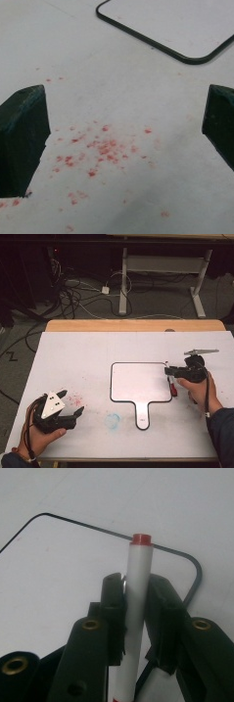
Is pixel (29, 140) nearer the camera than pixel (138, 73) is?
Yes.

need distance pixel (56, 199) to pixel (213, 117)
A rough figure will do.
About 11 cm.

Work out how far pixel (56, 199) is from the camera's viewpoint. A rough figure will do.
About 15 cm.

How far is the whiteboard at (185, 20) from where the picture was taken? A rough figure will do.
About 24 cm.

